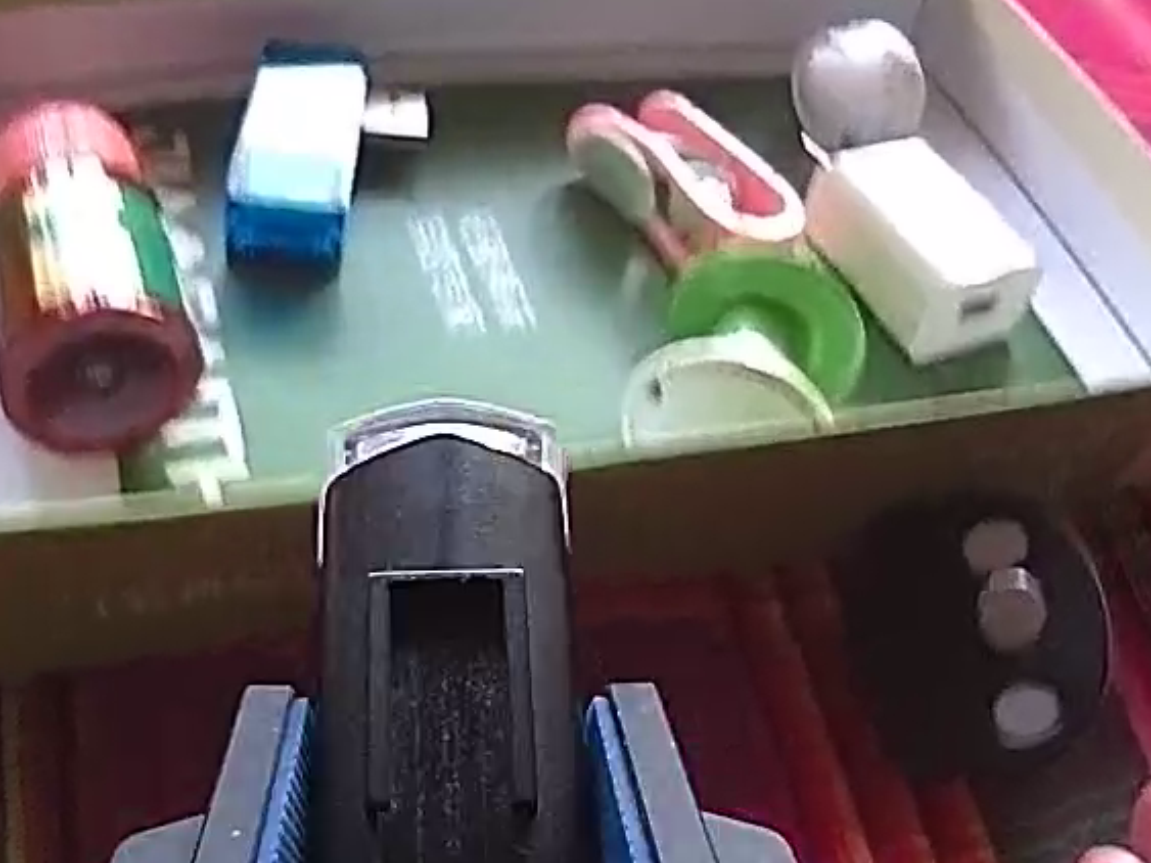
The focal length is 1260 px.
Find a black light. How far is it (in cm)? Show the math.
Position in the image: (444, 606)
Opposite edges: (314, 741), (580, 732)
Apparent size = sqrt((580 - 314)^2 + (741 - 732)^2) = 266 px
Actual size ≈ 2.4 cm
Depth = focal length * actual size / apparent size = 1260 * 2.4 / 266 = 11.4 cm
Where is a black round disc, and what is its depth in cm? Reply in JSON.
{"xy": [986, 647], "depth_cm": 17.1}
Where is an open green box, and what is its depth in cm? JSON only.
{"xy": [117, 585], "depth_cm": 15.6}
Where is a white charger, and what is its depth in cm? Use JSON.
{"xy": [925, 248], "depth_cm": 22.3}
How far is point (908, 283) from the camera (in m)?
0.225
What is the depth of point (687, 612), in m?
0.191
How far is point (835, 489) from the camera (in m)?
0.182
